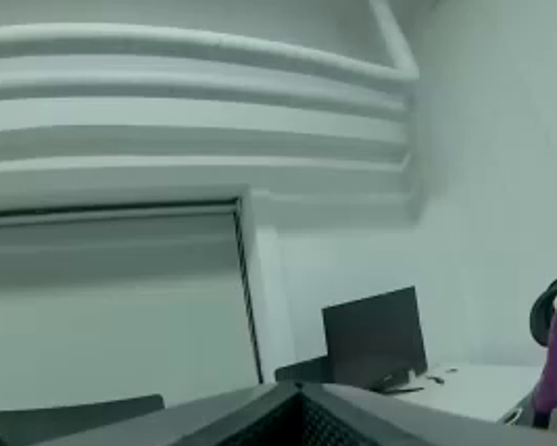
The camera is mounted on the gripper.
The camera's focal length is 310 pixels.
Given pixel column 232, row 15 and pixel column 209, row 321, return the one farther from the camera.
pixel column 232, row 15
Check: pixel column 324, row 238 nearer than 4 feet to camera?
No.
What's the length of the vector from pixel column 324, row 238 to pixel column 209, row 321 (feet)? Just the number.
2.2
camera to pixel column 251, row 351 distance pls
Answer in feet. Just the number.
4.6
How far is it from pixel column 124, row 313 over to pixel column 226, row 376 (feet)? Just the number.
1.7
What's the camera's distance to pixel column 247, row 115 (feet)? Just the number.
4.5
